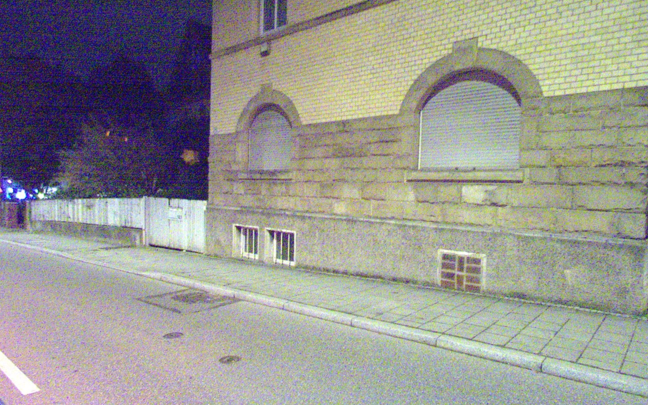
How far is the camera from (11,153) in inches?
1086

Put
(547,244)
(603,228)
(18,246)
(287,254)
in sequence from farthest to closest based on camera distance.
(18,246) > (287,254) > (547,244) > (603,228)

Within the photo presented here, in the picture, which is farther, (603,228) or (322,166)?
(322,166)

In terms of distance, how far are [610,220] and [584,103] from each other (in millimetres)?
1447

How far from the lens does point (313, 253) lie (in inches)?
331

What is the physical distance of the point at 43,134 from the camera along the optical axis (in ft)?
93.5

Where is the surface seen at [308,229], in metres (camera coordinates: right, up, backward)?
(-0.30, -0.52, -8.50)

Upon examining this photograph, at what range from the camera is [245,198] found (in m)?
9.98

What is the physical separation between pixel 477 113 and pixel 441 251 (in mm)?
2147

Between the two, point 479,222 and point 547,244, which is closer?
point 547,244

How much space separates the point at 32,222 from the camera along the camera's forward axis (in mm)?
21496

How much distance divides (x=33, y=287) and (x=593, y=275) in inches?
350

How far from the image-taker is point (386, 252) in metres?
7.29

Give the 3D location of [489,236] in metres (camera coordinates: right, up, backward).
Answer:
(2.38, -0.47, -6.03)

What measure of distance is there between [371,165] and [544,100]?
2.91m

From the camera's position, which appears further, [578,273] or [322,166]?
[322,166]

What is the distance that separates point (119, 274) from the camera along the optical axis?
9109mm

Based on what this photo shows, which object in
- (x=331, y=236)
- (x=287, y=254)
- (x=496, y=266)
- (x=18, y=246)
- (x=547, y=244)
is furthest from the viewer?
(x=18, y=246)

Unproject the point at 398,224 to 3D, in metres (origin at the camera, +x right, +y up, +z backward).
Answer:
(1.25, -0.36, -7.08)

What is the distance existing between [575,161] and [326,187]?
166 inches

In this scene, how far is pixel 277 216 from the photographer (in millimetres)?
9081

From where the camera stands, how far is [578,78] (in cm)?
537

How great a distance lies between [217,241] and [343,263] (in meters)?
4.07
